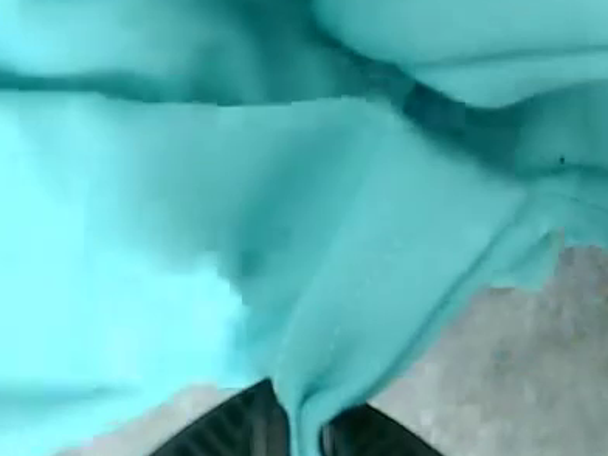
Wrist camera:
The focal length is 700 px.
the spot at (400, 452) vs the spot at (166, 422) closest: the spot at (400, 452)
depth reading for the spot at (103, 360): 17 centimetres
spatial distance the spot at (602, 386) to the spot at (140, 86): 14 centimetres
Euclidean distance the spot at (166, 422) to the spot at (103, 360): 3 centimetres
depth of the spot at (140, 86): 16 centimetres
